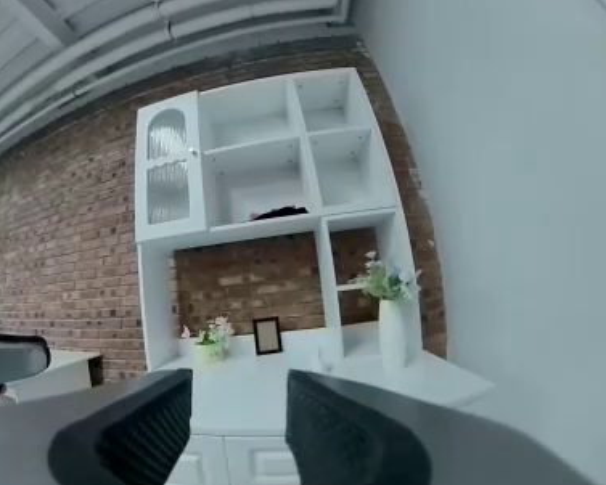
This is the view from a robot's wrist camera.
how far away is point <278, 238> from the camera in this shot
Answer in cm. That's 113.4 centimeters.
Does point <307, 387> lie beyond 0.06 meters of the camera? yes
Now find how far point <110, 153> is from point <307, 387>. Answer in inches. Just about 66.6 inches.
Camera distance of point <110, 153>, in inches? Looks like 45.1 inches.
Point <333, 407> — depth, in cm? Approximately 7.1 centimeters.
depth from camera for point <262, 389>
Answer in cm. It's about 59.5 centimeters away.
